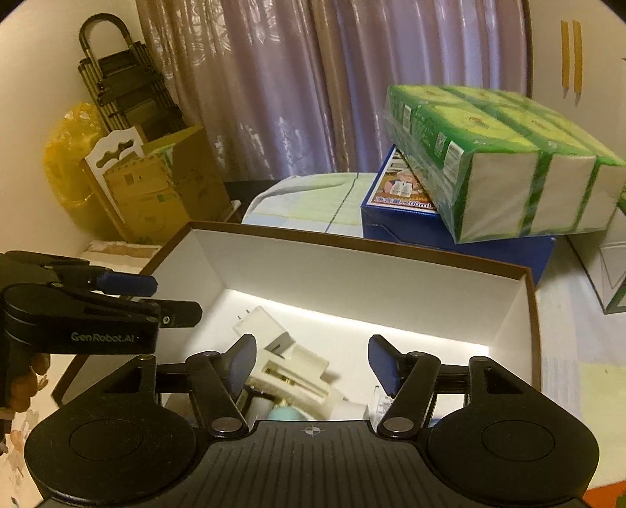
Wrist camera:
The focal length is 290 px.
Operator: I want the one farther from the camera, pixel (193,211) or pixel (243,321).
Robot: The more distant is pixel (193,211).
Operator: depth check: pixel (482,400) beyond pixel (172,226)? Write 1 for yes and 0 for no.
Robot: 0
Operator: Identify the one closer to the camera: pixel (342,72) or pixel (135,80).
Robot: Should be pixel (342,72).
